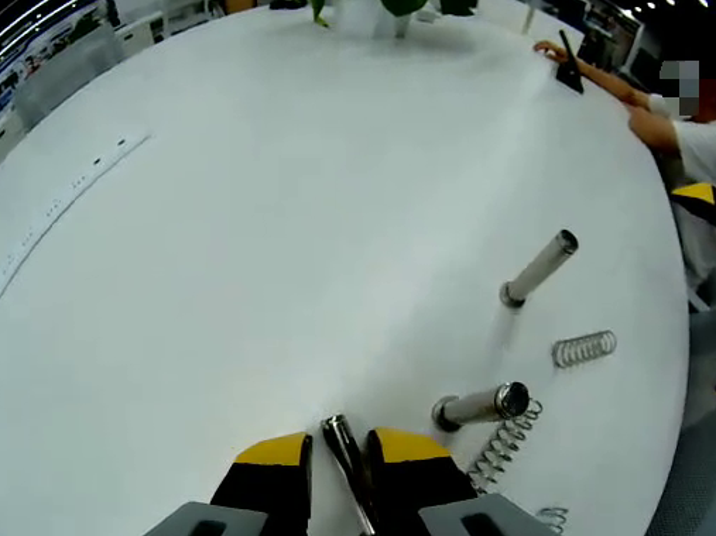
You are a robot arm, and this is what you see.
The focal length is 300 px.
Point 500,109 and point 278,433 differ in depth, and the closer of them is point 278,433.
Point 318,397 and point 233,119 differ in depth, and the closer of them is point 318,397.
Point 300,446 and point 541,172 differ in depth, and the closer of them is point 300,446.
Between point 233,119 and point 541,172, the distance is 11.5 in.
